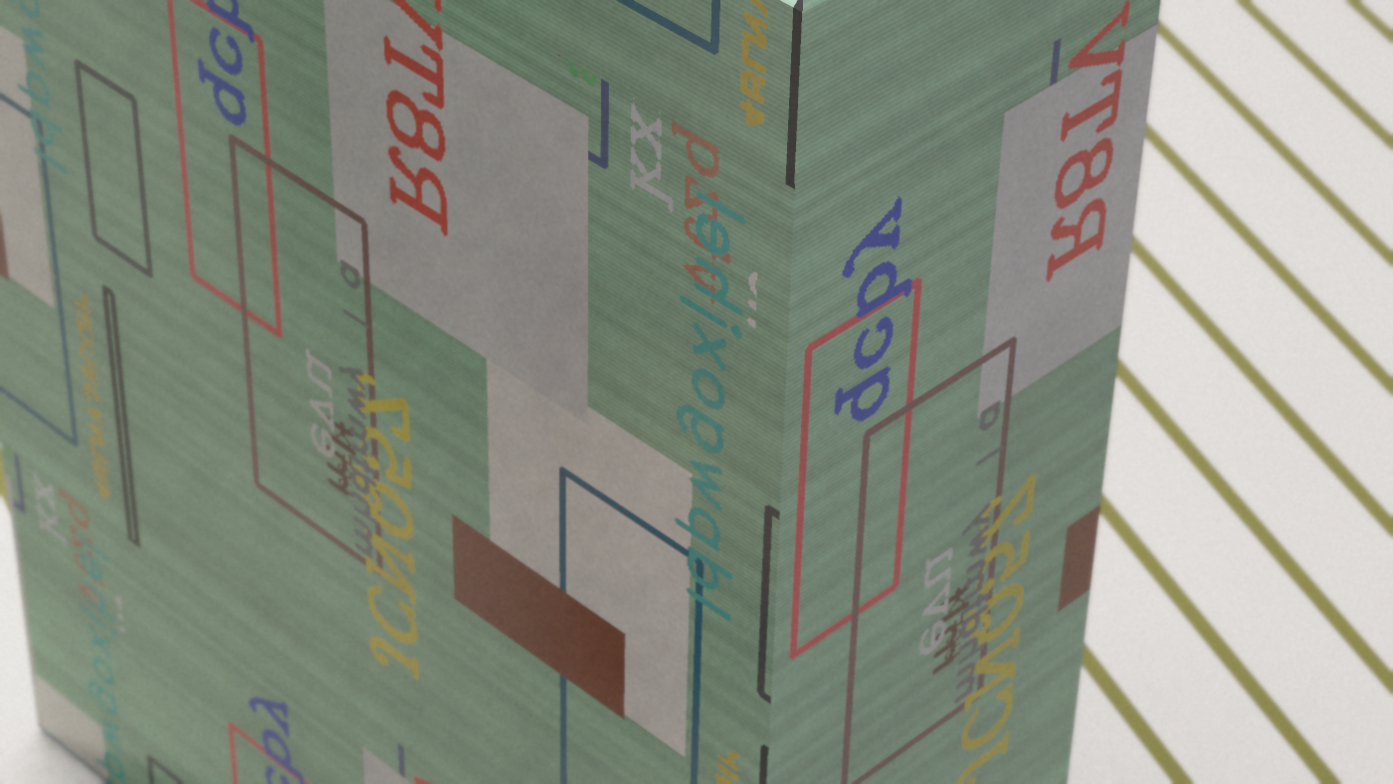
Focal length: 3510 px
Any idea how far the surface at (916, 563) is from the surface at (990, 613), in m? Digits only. 0.022
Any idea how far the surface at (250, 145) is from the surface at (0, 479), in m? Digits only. 0.188
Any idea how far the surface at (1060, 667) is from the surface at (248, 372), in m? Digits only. 0.110
